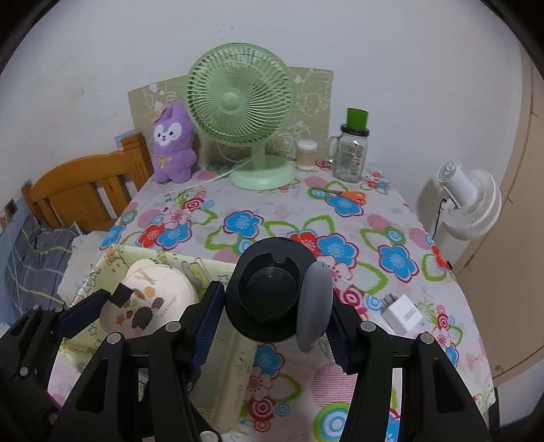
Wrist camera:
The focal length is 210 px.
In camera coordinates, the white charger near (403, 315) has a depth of 21 centimeters.
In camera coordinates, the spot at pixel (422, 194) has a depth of 68 centimeters.
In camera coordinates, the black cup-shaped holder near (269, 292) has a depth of 11 centimeters.
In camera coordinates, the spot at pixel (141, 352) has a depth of 6 centimeters.
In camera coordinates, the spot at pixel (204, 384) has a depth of 18 centimeters.
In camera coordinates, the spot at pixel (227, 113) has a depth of 32 centimeters.
